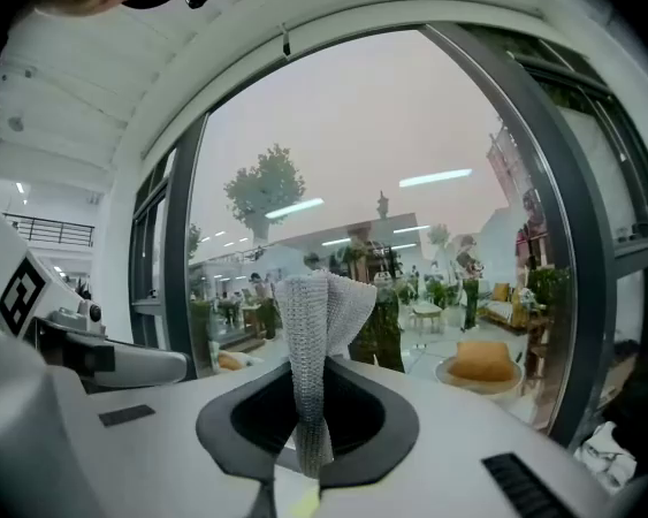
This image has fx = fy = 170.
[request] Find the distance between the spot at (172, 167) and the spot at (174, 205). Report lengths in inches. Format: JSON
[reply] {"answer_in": 10.3}
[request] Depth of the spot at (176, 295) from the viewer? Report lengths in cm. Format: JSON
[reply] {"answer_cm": 72.2}
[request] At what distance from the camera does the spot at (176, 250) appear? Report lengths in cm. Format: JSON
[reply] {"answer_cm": 76.0}
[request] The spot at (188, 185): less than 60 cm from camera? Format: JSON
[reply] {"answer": false}
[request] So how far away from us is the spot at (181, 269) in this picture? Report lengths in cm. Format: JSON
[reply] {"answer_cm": 77.0}
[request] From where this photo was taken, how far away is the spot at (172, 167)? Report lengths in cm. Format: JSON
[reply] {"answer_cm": 76.8}
